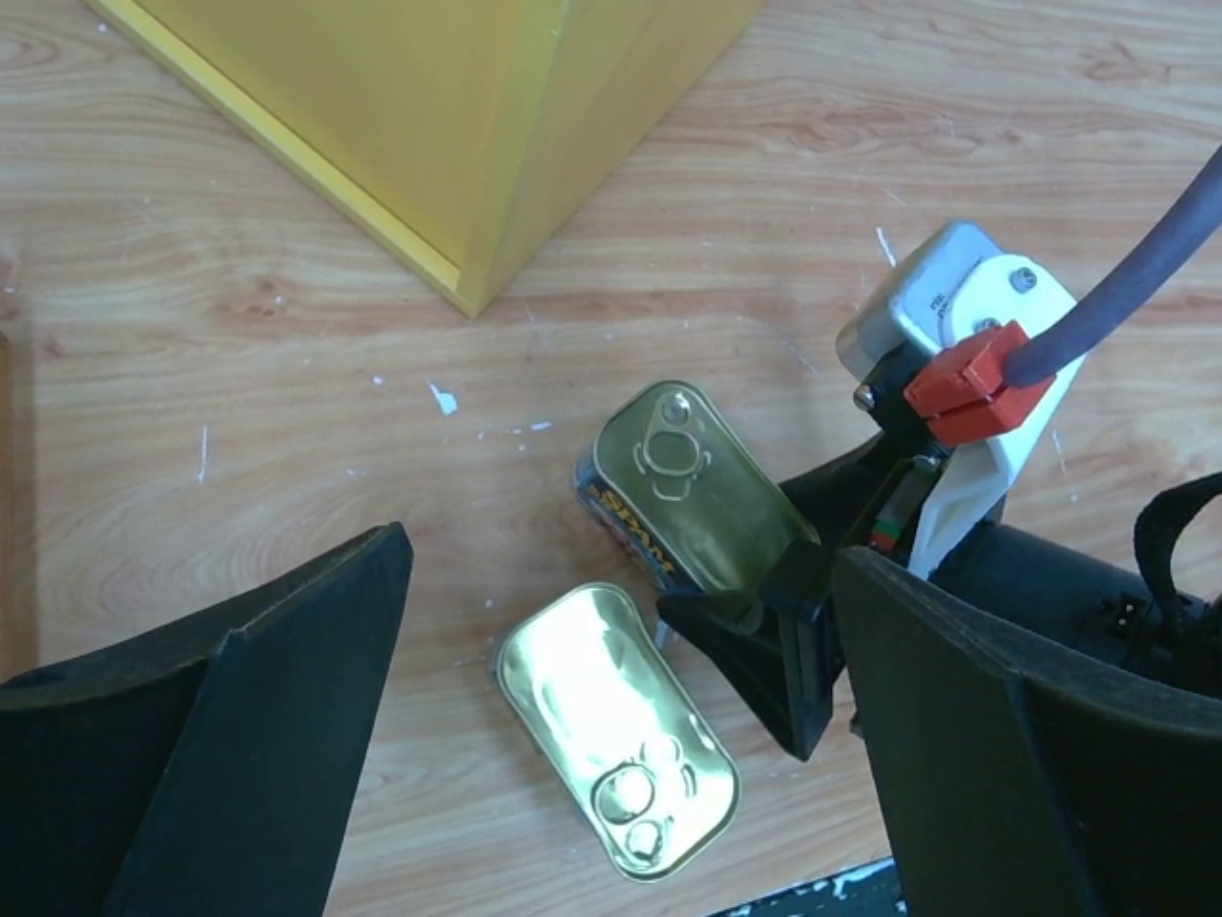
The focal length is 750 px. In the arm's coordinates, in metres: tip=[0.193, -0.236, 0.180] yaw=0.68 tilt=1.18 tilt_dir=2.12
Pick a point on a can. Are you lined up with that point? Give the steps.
Can: pixel (669, 476)
Spot straight below the gripper: (493, 618)
Gap right in the picture ≈ 0.056 m
Gap up in the picture ≈ 0.053 m
Picture right, in the arm's axes = (cos(yaw), sin(yaw)) = (cos(0.68), sin(0.68)) = (0.778, 0.629)
Picture up, in the arm's axes = (-sin(yaw), cos(yaw)) = (-0.629, 0.778)
Move = gap right × picture right + gap up × picture up = 0.056 × (0.778, 0.629) + 0.053 × (-0.629, 0.778) = (0.010, 0.076) m
New position = tip + move = (0.193, -0.236) + (0.010, 0.076) = (0.203, -0.160) m
Length of the move = √(0.010² + 0.076²) = 0.077 m
Lined up (within 0.02 m)? 0.077 ≥ 0.02, so no
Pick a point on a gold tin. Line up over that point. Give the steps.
Gold tin: pixel (587, 682)
Spot straight below the gripper: (493, 618)
Gap right in the picture ≈ 0.027 m
Gap up in the picture ≈ -0.023 m
Picture right, in the arm's axes = (cos(yaw), sin(yaw)) = (cos(0.68), sin(0.68)) = (0.778, 0.629)
Picture up, in the arm's axes = (-sin(yaw), cos(yaw)) = (-0.629, 0.778)
Move = gap right × picture right + gap up × picture up = 0.027 × (0.778, 0.629) + (-0.023) × (-0.629, 0.778) = (0.035, -0.001) m
New position = tip + move = (0.193, -0.236) + (0.035, -0.001) = (0.228, -0.237) m
Length of the move = √(0.035² + (-0.001)²) = 0.035 m
Lined up before moving (within 0.02 m)? 0.035 ≥ 0.02, so no
